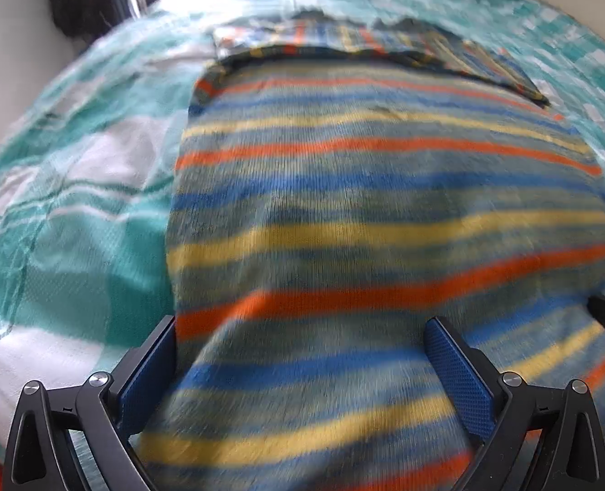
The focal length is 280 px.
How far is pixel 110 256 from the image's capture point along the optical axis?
10.5 centimetres

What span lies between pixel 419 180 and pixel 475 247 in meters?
0.04

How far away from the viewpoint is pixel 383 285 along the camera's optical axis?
10.6 centimetres

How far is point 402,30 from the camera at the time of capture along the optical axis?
0.30m

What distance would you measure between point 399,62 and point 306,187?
0.676ft

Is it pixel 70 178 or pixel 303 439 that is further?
pixel 70 178

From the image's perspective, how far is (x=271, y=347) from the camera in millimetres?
91

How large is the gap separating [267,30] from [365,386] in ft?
1.24

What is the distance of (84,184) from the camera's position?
13.9cm

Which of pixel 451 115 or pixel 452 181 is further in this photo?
pixel 451 115

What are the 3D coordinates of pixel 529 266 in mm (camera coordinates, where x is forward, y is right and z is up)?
(109, 115, -12)

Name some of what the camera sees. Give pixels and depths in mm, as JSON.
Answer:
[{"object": "knit sweater", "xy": [376, 220], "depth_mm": 118}]

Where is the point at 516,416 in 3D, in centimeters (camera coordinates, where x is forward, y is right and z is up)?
(4.7, 5.5, -4.5)

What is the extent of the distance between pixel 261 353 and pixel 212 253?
4.6 centimetres

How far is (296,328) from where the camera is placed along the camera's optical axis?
3.77 inches

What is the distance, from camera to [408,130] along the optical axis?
0.15 metres

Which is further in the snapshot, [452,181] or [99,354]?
[452,181]

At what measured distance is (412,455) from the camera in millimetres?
65
